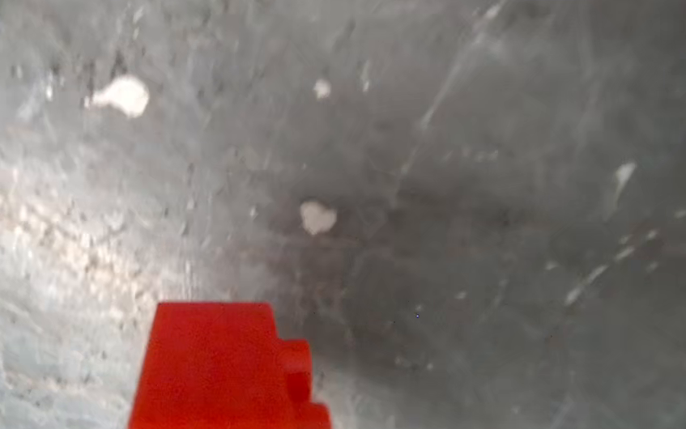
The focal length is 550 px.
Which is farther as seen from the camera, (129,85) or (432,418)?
(432,418)

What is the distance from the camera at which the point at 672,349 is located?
139 millimetres

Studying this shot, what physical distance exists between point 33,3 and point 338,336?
0.332 feet

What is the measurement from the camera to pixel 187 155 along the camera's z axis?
0.120 meters

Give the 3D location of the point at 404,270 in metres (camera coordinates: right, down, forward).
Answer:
(0.012, 0.011, 0.130)

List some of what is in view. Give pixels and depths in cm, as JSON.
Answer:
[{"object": "small red brick", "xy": [215, 418], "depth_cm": 6.3}]

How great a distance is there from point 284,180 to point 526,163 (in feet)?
0.172

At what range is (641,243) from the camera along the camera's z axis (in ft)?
0.437

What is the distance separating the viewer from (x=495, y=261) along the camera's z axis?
0.430 ft

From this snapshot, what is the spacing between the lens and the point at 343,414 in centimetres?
13.6

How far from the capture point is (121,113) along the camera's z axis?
0.117 m

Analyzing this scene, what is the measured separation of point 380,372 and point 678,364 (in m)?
0.064

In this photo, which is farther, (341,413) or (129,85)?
(341,413)

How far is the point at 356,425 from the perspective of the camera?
13.7 centimetres

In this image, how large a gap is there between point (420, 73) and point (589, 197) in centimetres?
4.4

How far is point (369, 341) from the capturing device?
0.133 meters

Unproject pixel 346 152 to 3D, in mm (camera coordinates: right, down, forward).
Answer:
(0, -13, 123)
